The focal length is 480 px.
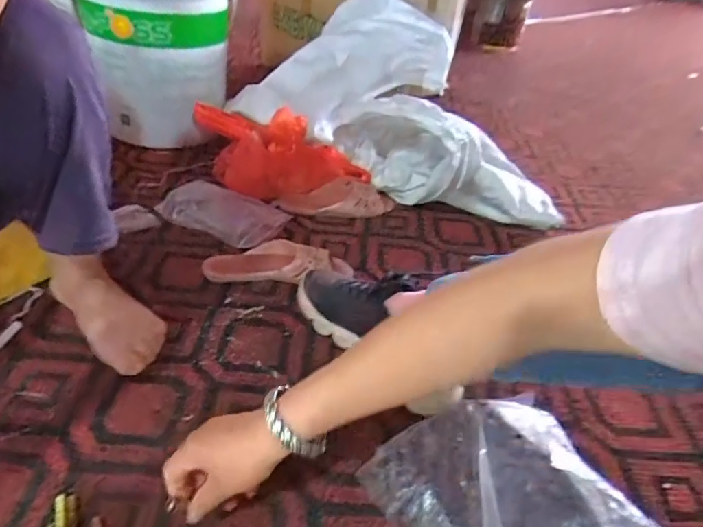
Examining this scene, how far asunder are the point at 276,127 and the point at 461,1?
81.6 cm

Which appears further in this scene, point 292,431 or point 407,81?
point 407,81

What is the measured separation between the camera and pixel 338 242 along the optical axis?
83.1cm

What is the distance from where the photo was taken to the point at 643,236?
27.6cm

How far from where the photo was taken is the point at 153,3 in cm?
86.8

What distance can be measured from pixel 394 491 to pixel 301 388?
0.174 meters

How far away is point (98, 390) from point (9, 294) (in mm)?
203

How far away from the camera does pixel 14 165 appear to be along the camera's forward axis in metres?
0.434

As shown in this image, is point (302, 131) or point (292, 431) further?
point (302, 131)

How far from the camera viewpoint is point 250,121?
3.070 feet

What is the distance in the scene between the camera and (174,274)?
2.276ft

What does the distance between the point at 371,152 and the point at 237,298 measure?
45.1 cm

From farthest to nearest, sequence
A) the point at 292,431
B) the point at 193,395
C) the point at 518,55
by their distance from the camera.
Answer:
the point at 518,55 > the point at 193,395 > the point at 292,431

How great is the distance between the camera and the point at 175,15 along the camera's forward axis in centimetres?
85.8

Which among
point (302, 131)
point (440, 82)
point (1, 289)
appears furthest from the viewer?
point (440, 82)

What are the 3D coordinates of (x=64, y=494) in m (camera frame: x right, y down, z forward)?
(-0.264, 0.213, 0.445)

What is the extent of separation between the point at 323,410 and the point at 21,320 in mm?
471

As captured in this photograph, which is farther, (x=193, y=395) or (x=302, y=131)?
(x=302, y=131)

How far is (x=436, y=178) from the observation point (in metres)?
0.827

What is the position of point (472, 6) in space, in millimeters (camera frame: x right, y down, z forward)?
(465, -987, 1851)

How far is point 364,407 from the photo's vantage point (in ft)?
1.165

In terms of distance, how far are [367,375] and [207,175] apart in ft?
2.439

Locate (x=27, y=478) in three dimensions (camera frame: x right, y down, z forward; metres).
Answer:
(-0.307, 0.204, 0.458)
